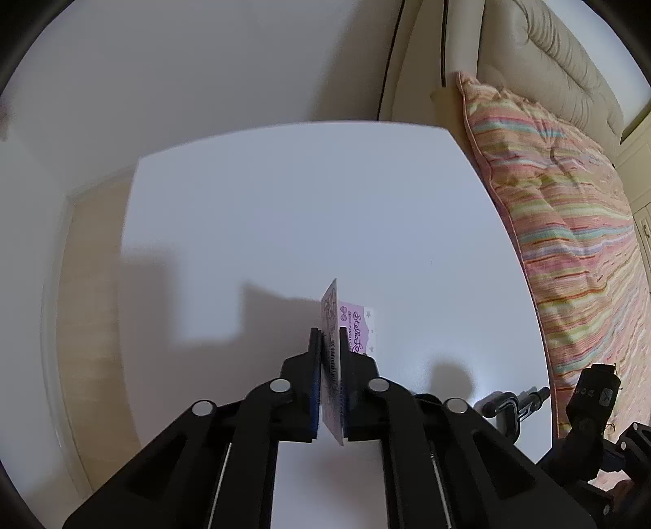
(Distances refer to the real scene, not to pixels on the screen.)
- What is the Euclidean distance between pixel (442, 268) and pixel (320, 103)?
- It's about 77.1cm.
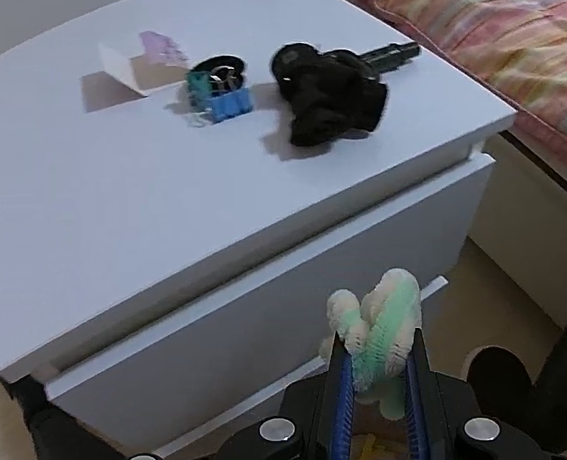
- What is the Euclidean distance between pixel (271, 282) and pixel (557, 63)?
- It's about 43.3cm.
